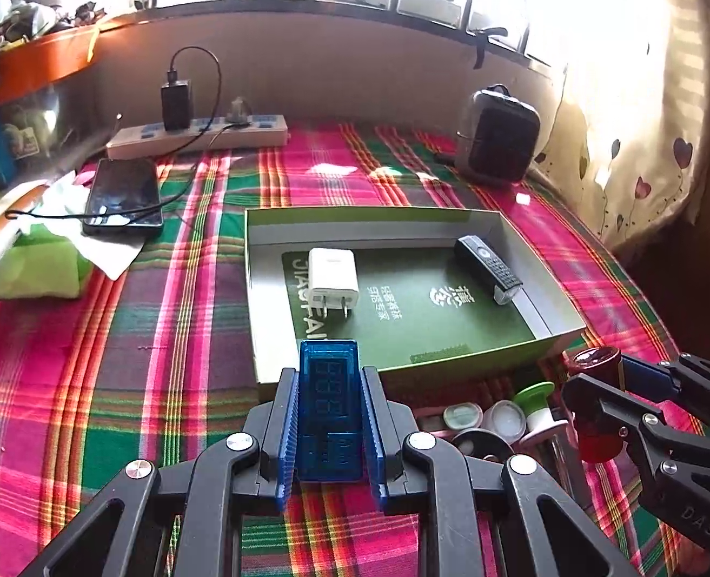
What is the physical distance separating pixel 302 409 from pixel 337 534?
0.253 ft

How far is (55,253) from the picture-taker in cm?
15.8

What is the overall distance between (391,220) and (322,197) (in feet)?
0.296

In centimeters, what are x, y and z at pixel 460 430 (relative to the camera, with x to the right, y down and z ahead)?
(5.7, 7.4, 15.9)

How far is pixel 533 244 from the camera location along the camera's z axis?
0.350 metres

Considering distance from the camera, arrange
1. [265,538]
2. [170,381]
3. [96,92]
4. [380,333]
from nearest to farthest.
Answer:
[265,538] < [170,381] < [380,333] < [96,92]

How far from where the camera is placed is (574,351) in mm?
243

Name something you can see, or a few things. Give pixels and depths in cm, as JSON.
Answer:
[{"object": "plaid cloth", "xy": [111, 384], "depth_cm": 15.4}, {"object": "blue meter", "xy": [330, 400], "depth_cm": 11.4}]

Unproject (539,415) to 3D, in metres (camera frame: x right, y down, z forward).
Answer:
(0.113, 0.075, 0.169)

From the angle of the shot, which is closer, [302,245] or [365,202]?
[302,245]

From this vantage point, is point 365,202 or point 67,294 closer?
point 67,294

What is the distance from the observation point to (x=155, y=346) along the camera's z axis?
0.590 feet

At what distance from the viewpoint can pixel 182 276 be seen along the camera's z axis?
225mm

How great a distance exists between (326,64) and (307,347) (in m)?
0.532

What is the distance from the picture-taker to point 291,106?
51.0 cm

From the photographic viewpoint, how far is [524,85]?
0.528 m

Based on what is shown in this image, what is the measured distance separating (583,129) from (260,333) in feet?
2.375

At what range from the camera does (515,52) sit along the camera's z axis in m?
0.481
